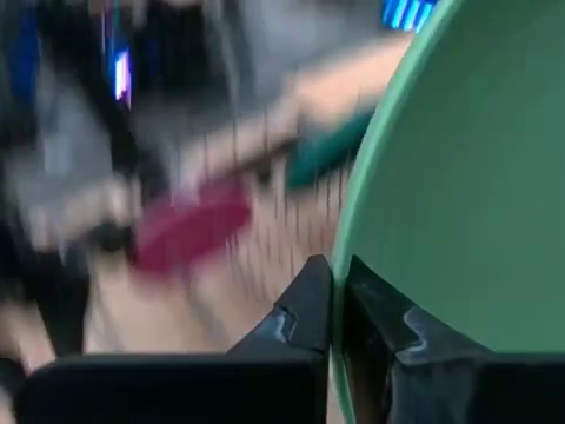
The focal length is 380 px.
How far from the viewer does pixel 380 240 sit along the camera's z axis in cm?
11.3

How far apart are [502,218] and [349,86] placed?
39.59 inches

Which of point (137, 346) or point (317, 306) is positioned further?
point (137, 346)

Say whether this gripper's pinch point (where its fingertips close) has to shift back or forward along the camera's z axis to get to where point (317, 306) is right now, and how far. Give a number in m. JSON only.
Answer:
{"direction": "back", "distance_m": 0.035}

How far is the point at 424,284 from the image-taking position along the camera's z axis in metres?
0.12

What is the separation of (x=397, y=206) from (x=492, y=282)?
0.168 feet

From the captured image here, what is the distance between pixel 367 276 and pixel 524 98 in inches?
3.10

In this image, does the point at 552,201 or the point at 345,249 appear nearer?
the point at 345,249

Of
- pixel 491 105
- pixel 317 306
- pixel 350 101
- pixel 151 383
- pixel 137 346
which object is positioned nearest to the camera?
pixel 151 383

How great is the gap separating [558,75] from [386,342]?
106mm

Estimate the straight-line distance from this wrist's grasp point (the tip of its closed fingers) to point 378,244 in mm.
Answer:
17

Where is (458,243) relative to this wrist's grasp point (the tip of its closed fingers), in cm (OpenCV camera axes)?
(4.4, -0.8, 1.7)

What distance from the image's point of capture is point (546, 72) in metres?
0.11

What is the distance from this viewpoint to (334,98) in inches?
40.31

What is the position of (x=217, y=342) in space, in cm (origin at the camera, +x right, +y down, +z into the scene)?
(-9.6, 19.3, 57.2)

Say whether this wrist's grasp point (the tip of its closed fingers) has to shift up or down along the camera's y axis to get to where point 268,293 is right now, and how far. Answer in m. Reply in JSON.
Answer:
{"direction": "down", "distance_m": 0.113}

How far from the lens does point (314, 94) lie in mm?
1045

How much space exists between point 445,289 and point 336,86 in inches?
40.17

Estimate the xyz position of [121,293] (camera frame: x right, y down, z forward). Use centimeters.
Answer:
(-27.0, 13.8, 65.6)

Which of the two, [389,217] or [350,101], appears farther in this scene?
[350,101]

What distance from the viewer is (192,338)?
58.0cm

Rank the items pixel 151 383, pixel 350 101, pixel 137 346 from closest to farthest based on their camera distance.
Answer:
pixel 151 383 < pixel 137 346 < pixel 350 101

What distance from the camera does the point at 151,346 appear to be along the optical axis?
58.0 centimetres

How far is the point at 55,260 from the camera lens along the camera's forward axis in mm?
269

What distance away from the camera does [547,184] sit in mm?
126

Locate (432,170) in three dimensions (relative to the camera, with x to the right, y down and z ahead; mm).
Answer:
(46, -13, 114)
